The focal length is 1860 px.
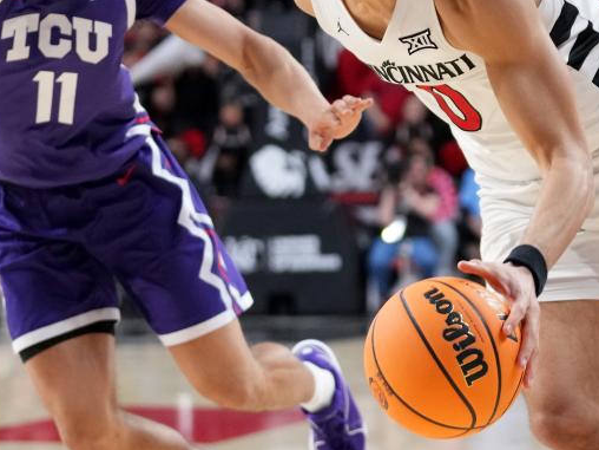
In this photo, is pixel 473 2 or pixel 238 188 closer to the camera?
pixel 473 2

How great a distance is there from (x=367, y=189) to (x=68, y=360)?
1058cm

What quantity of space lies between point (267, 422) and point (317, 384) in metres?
2.80

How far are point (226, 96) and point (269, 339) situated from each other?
3.43 meters

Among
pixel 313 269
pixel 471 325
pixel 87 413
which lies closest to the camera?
pixel 471 325

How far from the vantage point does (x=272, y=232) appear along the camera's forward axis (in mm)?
14634

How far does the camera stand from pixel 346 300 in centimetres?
1449

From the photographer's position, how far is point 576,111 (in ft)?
12.4

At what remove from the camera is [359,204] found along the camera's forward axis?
15.3 meters

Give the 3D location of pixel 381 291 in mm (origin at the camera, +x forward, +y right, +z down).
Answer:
(14865, 656, 529)

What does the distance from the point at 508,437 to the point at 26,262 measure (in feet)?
11.1

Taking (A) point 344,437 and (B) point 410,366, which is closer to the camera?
(B) point 410,366

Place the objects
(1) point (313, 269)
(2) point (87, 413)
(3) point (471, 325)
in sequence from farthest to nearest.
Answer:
(1) point (313, 269)
(2) point (87, 413)
(3) point (471, 325)

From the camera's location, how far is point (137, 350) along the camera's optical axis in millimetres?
12256

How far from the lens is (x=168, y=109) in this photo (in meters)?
16.4

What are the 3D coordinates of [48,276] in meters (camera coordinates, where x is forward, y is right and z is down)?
(5.09, -0.69, 0.14)

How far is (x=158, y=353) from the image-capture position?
11.9 metres

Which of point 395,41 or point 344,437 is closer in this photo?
point 395,41

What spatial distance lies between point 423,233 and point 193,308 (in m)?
9.67

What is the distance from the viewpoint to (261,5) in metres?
16.8

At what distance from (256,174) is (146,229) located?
979 centimetres

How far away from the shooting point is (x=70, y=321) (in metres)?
5.05

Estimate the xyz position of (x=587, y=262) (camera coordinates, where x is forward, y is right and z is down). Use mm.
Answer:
(4348, 676, 88)
